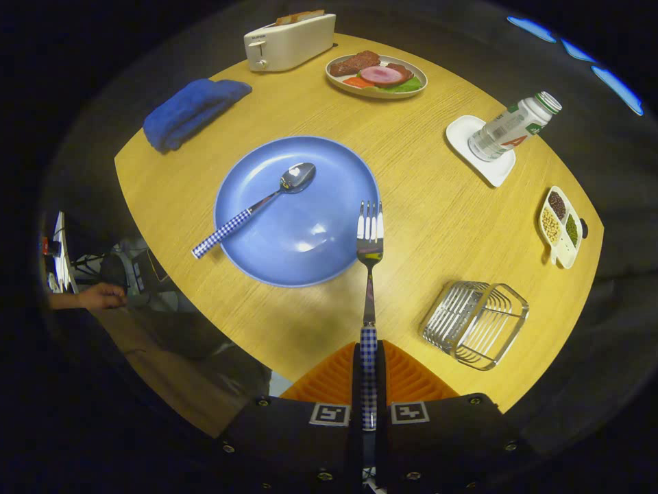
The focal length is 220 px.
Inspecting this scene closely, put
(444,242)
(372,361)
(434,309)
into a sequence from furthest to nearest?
(444,242), (434,309), (372,361)

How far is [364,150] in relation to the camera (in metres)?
0.30

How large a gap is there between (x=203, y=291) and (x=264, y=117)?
0.32 meters

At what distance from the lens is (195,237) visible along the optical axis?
0.28 meters

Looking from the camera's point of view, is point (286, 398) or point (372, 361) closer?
point (286, 398)

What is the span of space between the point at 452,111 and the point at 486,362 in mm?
533

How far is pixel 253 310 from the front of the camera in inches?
10.58

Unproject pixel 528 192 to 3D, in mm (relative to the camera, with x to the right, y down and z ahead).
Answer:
(368, -128, 290)

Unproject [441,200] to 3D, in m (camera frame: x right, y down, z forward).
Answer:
(0.159, -0.079, 0.289)

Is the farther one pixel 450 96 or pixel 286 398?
pixel 450 96

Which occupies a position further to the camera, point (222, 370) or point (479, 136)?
point (222, 370)

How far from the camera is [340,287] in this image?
0.27 meters

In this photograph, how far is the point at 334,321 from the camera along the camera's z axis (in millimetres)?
266

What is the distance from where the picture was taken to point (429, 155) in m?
0.30

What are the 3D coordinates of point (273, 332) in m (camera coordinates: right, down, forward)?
(-0.076, 0.123, 0.264)

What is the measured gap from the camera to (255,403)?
0.06 m

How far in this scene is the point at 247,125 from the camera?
1.022 feet

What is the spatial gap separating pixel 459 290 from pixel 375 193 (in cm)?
16.9

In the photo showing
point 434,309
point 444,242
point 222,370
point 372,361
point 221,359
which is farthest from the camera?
point 221,359

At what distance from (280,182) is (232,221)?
83mm

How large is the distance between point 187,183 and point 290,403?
36.4 cm

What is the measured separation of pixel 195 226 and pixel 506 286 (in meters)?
0.41

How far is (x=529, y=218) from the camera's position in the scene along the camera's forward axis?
0.927ft
